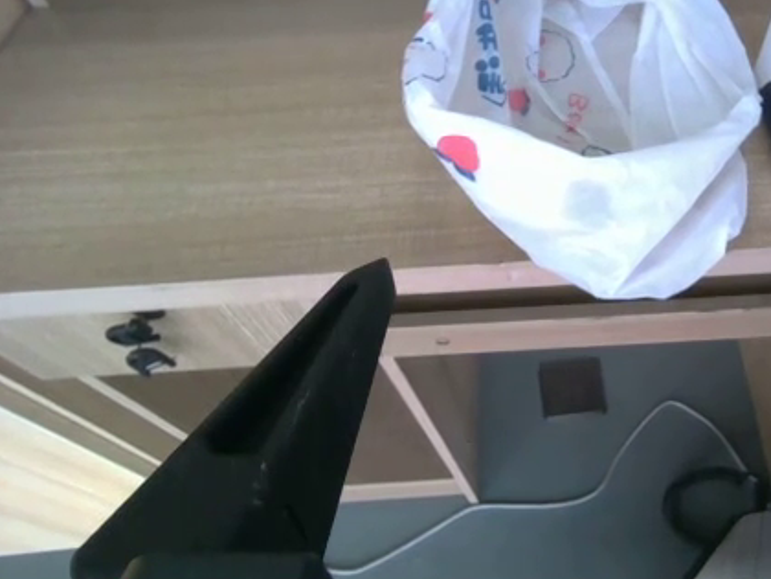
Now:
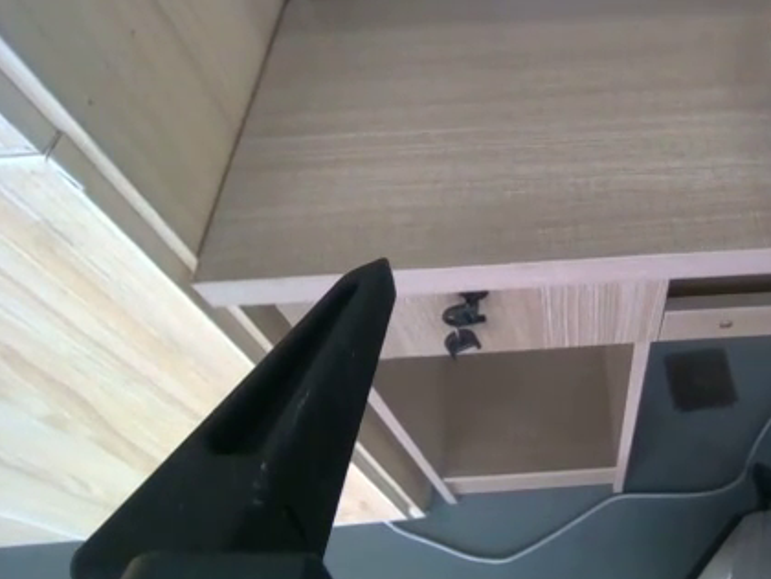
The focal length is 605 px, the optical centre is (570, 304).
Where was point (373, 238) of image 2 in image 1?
[19, 258]
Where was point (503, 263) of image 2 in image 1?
[135, 284]
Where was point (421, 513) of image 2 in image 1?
hidden
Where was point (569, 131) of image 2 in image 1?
[256, 149]
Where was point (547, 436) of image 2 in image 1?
[396, 446]
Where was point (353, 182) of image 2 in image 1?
[19, 201]
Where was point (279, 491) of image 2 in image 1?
on the gripper
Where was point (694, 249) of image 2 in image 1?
[330, 269]
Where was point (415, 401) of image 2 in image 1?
hidden
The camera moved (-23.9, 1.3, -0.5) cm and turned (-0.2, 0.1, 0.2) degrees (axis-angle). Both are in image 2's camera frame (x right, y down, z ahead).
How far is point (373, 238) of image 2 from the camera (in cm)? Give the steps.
Match in image 1: (19, 258)
Lens distortion: too large to triangulate
Depth by eye ≈ 40.4 cm
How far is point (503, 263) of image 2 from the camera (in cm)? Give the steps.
Match in image 1: (135, 284)
Lens distortion: small
Corrected for the turn = (135, 284) rotated by (0.2, -0.1, -0.2) degrees = (133, 283)
Disparity in x = 133 - 503 = -370 px
Pixels from centre = 133 - 570 = -437 px
Depth = (focal length × move right - pixels from centre × move ahead) / disparity = (605 × (-23.9) - (-437) × (-0.5)) / (-370) = (-14459.5 - 218.5) / (-370) = -14678 / (-370) = 39.7 cm
